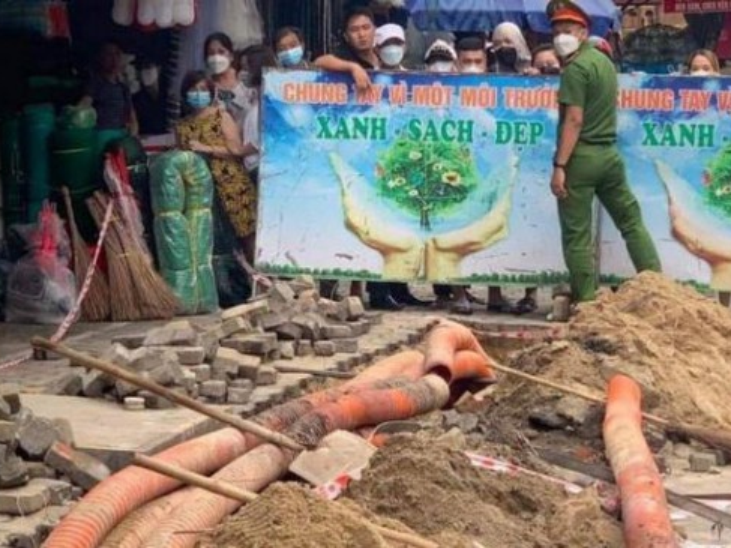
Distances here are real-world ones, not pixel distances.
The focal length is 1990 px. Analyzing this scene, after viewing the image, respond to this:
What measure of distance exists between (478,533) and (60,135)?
6871 millimetres

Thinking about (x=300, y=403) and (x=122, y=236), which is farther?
(x=122, y=236)

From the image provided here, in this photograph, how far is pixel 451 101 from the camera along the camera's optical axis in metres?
13.6

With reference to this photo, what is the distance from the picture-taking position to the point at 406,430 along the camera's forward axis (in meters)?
8.97

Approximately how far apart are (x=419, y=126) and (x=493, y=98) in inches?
21.5

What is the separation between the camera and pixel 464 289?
46.0 ft

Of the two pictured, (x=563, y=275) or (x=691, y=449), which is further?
(x=563, y=275)

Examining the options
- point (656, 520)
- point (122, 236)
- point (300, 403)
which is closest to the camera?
point (656, 520)

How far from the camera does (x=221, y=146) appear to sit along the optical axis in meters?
13.9

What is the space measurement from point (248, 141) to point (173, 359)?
450cm

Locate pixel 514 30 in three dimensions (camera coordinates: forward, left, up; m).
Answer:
(19.04, -1.42, 2.33)

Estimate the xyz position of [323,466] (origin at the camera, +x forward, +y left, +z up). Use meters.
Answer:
(7.84, 0.17, -0.76)

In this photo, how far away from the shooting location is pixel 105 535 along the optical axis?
682 cm

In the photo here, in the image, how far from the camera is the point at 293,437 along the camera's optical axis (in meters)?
8.22

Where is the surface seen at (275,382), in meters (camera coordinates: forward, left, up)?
(10.50, 0.47, -0.57)

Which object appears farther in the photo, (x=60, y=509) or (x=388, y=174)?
(x=388, y=174)

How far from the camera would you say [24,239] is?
12753mm

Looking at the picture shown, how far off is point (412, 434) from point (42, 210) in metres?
5.14

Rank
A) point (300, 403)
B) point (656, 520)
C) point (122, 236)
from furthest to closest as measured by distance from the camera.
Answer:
point (122, 236), point (300, 403), point (656, 520)

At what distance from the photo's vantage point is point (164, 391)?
8.49 meters

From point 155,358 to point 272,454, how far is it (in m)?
1.88

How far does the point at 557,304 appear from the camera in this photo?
1355 cm

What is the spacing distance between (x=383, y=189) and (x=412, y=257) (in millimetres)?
508
